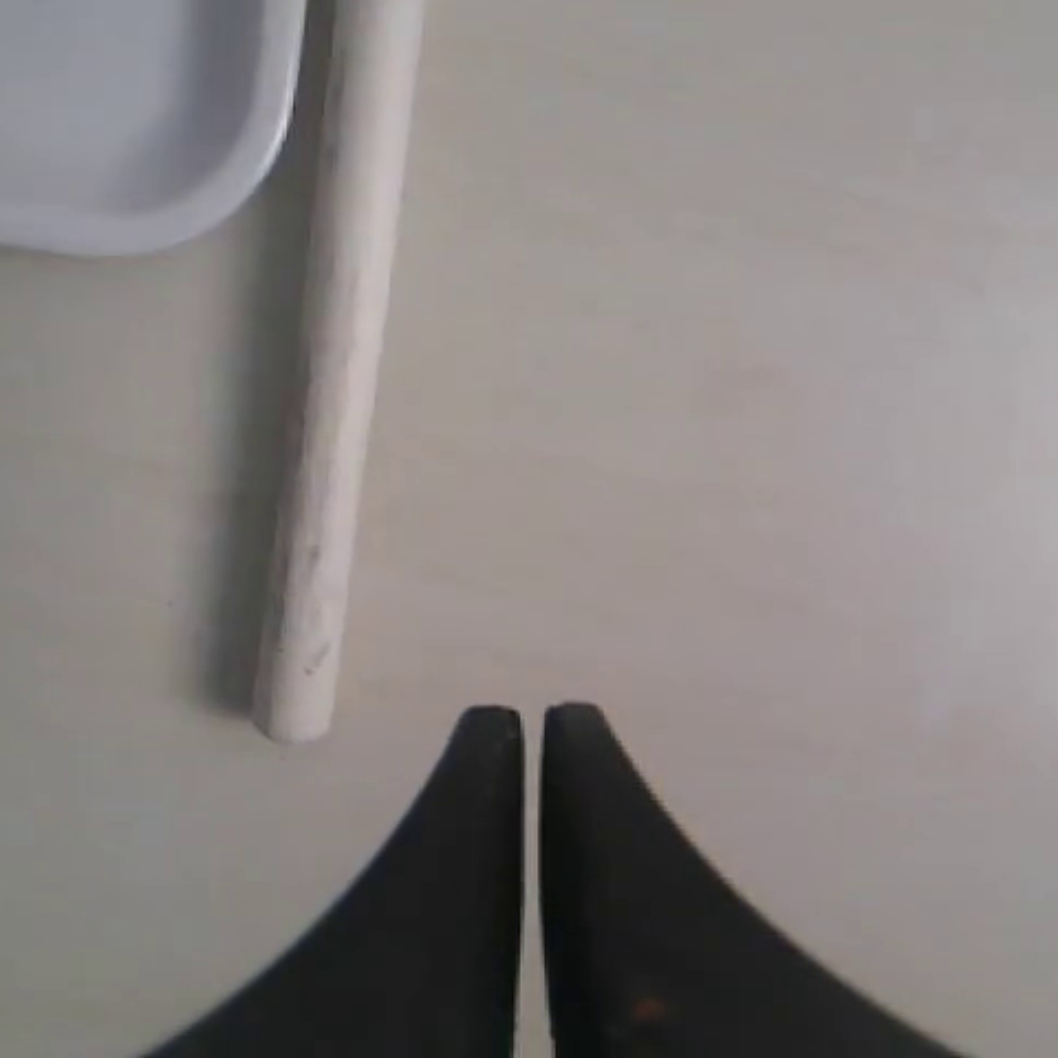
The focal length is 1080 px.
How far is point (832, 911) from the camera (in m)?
0.236
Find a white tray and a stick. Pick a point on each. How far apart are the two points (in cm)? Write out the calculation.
White tray: at (73, 126), depth ≈ 18.3 cm
Stick: at (353, 122), depth ≈ 18.7 cm
Difference across the image ≈ 4.6 cm
Depth difference = 18.7 − 18.3 = 0.4 cm
Straight-line distance = √(difference across the image² + depth difference²) = √(4.6² + 0.4²) = 4.6 cm
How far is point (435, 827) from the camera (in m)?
0.089
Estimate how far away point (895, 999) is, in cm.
24.3
